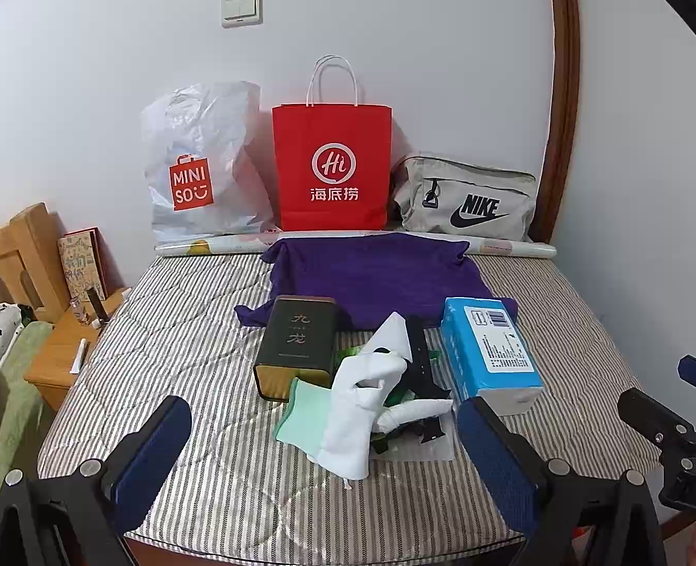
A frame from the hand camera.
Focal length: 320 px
point-to-point distance the red paper bag seen at x=330, y=168–the white sock seen at x=357, y=414: 19 inches
the white sock seen at x=357, y=414 depth value: 10 inches
range the grey Nike pouch seen at x=465, y=202 to the blue tissue pack seen at x=489, y=347: 15 inches
depth of the red paper bag seen at x=330, y=168: 24 inches
